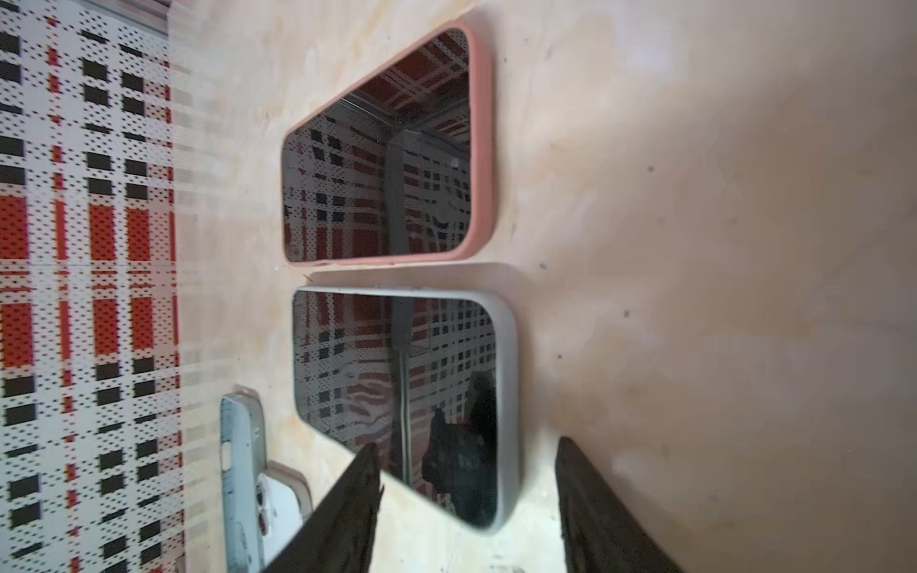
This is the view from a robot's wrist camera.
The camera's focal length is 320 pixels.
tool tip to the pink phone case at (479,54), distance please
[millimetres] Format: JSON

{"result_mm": 119}

